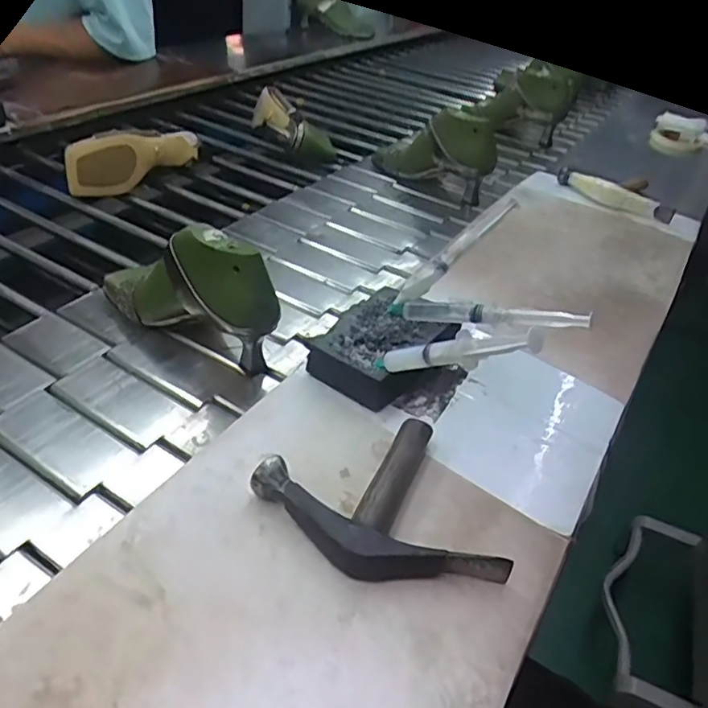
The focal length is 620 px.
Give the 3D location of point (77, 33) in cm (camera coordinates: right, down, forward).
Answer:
(-55.1, -63.9, 122.6)

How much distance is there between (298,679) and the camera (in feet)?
1.088

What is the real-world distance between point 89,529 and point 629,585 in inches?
42.06

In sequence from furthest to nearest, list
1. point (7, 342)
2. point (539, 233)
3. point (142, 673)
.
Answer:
point (539, 233)
point (7, 342)
point (142, 673)

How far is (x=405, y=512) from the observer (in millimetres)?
427

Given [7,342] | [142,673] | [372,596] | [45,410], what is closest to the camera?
[142,673]

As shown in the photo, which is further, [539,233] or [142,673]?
[539,233]

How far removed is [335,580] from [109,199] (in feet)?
2.371

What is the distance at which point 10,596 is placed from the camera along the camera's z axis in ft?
1.323

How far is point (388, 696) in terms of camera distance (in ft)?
1.079

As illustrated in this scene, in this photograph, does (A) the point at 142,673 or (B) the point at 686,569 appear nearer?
(A) the point at 142,673

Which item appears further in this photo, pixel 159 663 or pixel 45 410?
pixel 45 410

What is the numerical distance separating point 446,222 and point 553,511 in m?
0.580

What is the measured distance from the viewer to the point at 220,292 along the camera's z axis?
1.806ft

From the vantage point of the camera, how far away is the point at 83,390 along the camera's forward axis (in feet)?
1.833

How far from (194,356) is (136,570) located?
0.967ft

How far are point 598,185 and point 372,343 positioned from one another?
0.532m

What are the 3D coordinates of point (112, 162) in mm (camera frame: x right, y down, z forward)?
(-336, -266, 854)

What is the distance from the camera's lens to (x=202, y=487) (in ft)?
1.381

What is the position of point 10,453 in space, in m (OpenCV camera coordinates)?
(-0.279, 0.081, 0.499)

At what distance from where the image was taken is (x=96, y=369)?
22.98 inches

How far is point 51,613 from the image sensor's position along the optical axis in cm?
34.4

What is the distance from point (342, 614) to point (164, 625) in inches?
3.96
